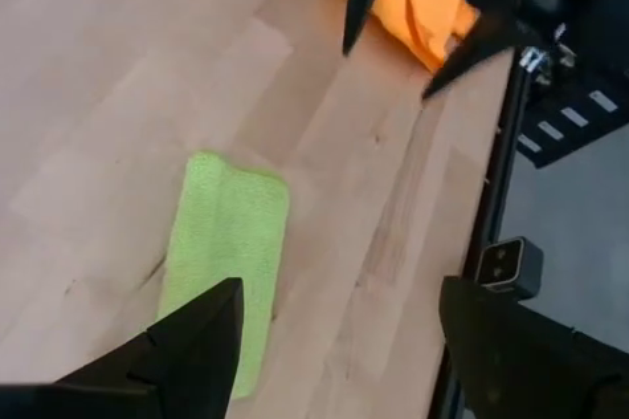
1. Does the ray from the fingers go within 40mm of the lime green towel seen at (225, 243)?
Nope
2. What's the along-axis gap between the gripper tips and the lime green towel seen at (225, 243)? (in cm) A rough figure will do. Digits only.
19
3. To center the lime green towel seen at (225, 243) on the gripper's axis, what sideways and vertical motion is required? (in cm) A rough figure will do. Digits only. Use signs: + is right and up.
[-6, -6]
